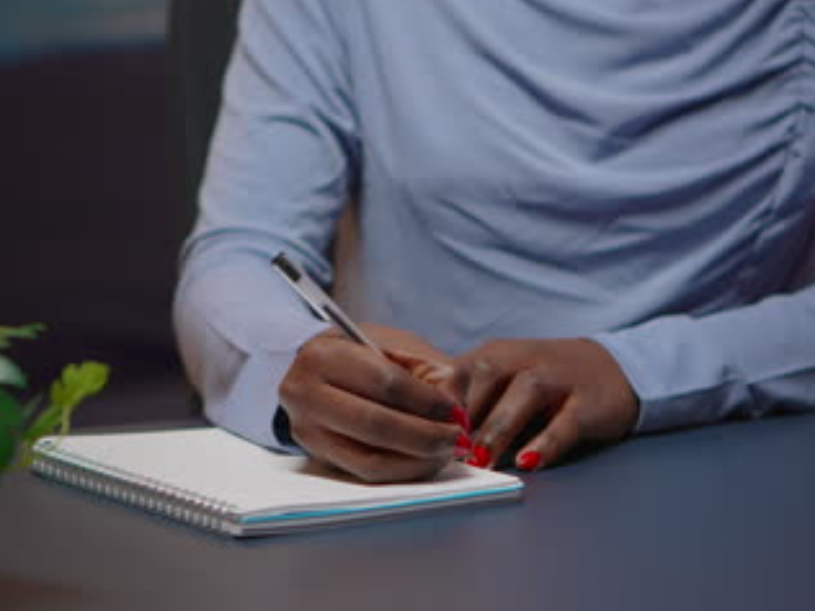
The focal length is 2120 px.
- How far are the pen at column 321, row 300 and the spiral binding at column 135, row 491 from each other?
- 14 centimetres
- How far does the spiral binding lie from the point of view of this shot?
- 95 centimetres
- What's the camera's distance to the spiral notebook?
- 96 centimetres
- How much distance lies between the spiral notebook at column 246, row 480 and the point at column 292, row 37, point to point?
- 52 centimetres
